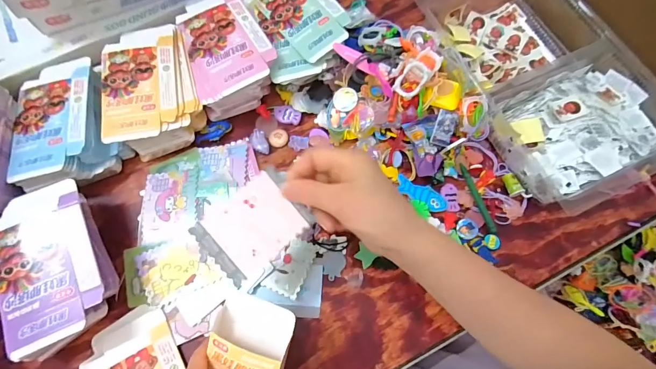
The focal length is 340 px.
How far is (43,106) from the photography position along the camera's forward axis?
0.383m

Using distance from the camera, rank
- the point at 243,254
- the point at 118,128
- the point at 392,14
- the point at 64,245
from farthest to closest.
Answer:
the point at 392,14 > the point at 118,128 > the point at 64,245 > the point at 243,254

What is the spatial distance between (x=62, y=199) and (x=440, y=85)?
43.5 centimetres

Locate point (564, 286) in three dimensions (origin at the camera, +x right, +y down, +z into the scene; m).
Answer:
(0.411, 0.178, 0.584)

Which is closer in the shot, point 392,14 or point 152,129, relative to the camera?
point 152,129

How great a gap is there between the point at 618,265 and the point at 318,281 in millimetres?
542

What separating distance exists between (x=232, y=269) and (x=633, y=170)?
19.18 inches

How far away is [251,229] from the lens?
0.283 m

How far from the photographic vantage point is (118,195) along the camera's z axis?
0.402m

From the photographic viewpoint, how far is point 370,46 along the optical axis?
45.0 centimetres

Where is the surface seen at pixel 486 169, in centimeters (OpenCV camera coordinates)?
(19.6, -1.8, 41.7)

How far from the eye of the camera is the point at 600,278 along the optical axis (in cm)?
57.2

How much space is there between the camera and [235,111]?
0.428 m

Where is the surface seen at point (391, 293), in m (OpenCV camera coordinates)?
(0.069, 0.120, 0.369)

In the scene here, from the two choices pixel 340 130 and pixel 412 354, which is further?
pixel 340 130

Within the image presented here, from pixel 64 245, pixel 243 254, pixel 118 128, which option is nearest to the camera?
pixel 243 254

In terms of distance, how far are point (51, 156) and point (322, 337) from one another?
13.59 inches

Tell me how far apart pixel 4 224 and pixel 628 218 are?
684 mm

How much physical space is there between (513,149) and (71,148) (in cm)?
49.1

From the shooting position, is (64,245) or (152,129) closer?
(64,245)

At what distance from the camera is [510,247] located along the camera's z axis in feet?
1.288

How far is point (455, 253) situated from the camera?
0.267 metres

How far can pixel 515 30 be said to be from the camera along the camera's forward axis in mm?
486
